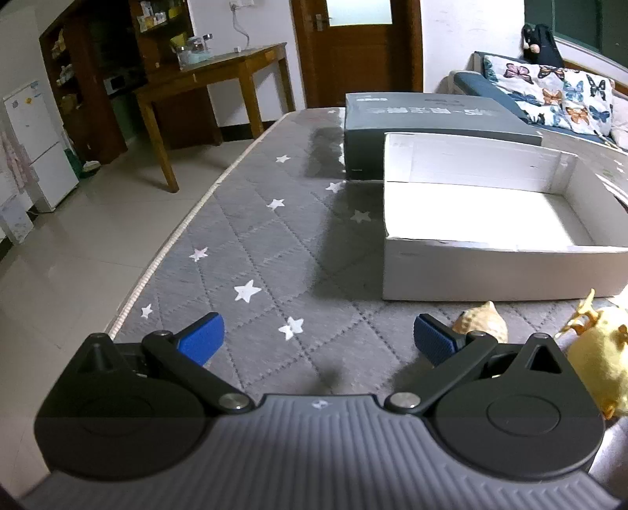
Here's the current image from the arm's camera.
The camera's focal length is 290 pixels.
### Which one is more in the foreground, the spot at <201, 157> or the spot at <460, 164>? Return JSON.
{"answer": "spot at <460, 164>"}

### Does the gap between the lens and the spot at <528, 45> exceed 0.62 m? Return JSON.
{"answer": true}

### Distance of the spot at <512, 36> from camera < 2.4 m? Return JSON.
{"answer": true}

